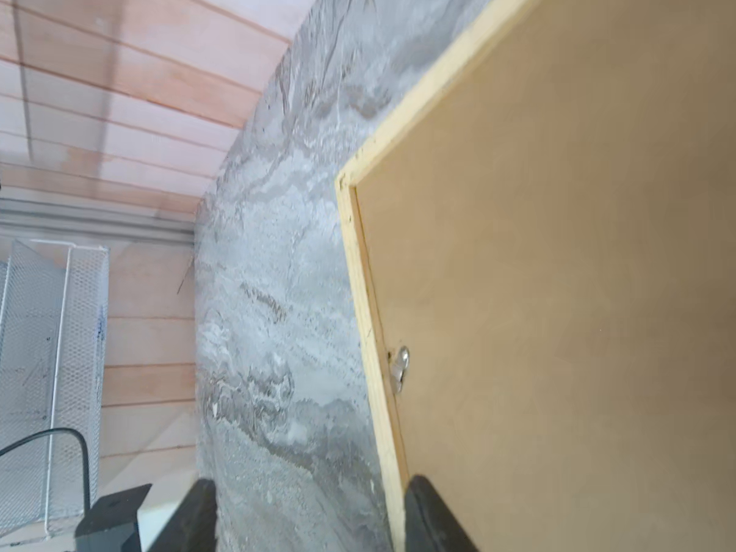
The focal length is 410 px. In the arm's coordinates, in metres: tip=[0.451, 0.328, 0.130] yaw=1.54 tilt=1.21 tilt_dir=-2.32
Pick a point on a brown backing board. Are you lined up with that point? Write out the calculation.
Brown backing board: pixel (631, 203)
Spot straight below the gripper: (571, 449)
Gap right in the picture: about 0.028 m
Gap up in the picture: about 0.075 m
Picture right, in the arm's axes = (cos(yaw), sin(yaw)) = (cos(1.54), sin(1.54)) = (0.031, 1.000)
Picture up, in the arm's axes = (-sin(yaw), cos(yaw)) = (-1.000, 0.031)
Move = gap right * picture right + gap up * picture up = 0.028 * (0.031, 1.000) + 0.075 * (-1.000, 0.031) = (-0.074, 0.030) m
Goal = tip + move = (0.451, 0.328) + (-0.074, 0.030) = (0.377, 0.358) m
Distance to move = sqrt((-0.074)^2 + 0.030^2) = 0.080 m
Lined up (within 0.02 m)? 0.080 >= 0.02, so no
